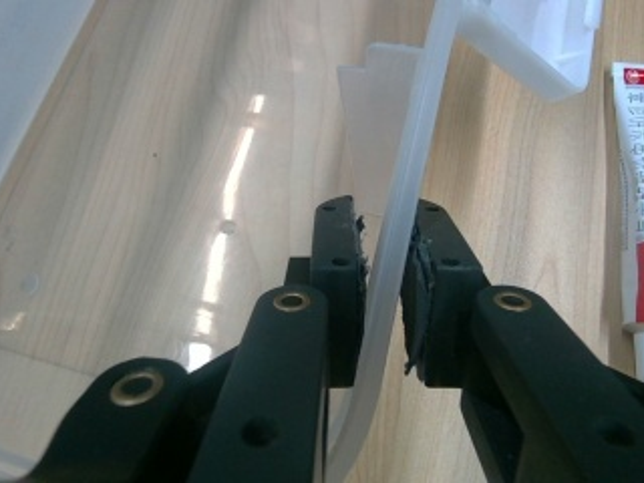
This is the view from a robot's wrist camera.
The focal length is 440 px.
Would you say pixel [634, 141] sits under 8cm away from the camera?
No.
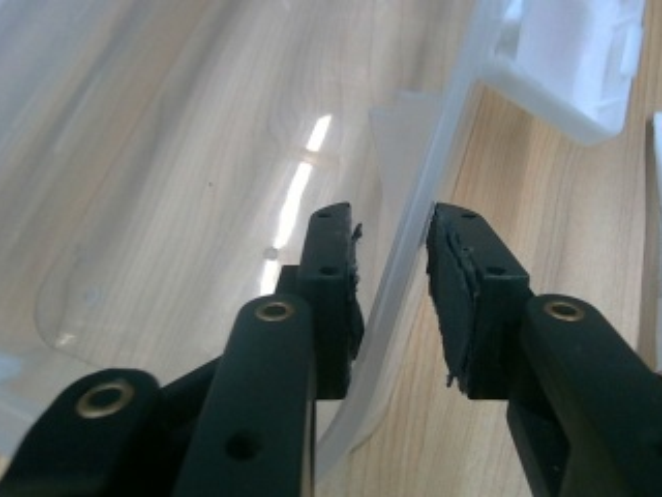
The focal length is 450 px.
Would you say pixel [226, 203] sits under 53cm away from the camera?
Yes.
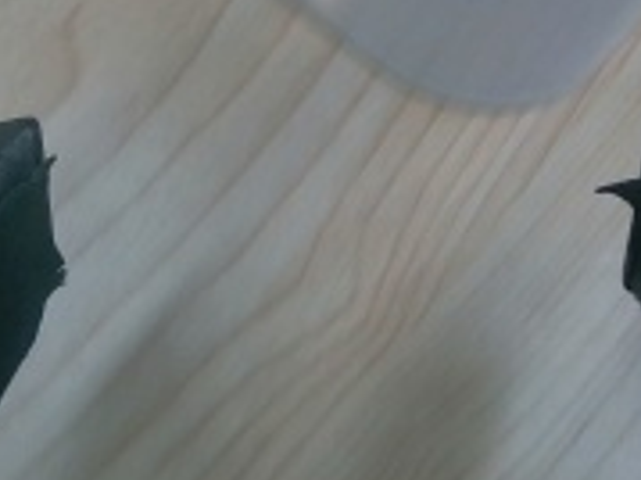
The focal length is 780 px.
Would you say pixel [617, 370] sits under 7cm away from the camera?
No.
